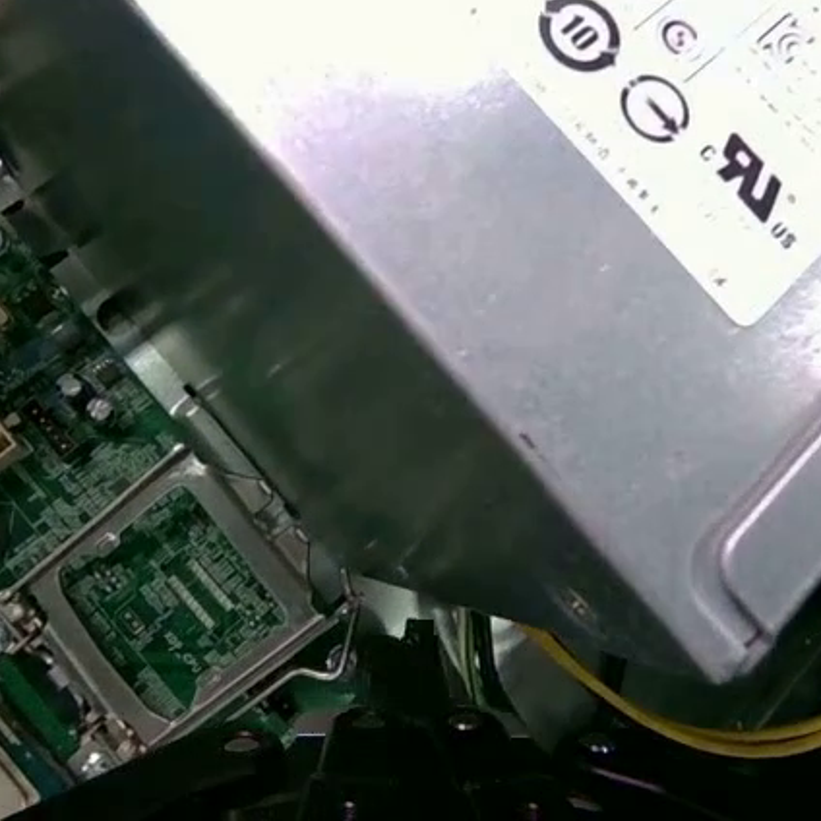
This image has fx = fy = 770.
[request] To pick up the metal socket cover located at (173,610), how wide is it across?
[reply] 5.2 centimeters.
[request] What's the straight distance from the metal socket cover located at (173,610) over to the grey power supply box located at (512,241)?
[reply] 14.9 centimeters.
